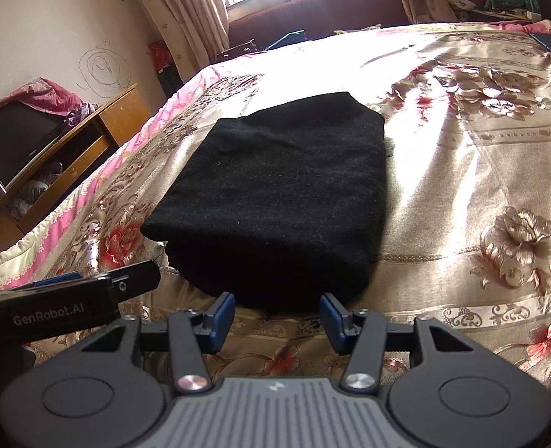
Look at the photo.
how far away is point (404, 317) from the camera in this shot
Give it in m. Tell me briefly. Around 0.165 m.
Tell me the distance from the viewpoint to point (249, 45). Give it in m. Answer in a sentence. I'd estimate 1.742 m.
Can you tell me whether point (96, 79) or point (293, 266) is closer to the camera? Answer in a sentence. That would be point (293, 266).
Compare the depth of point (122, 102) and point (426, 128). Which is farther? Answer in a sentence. I think point (122, 102).
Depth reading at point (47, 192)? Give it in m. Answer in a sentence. The depth is 0.894 m.
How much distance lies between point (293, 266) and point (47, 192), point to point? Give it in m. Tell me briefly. Straight line: 1.199 m.
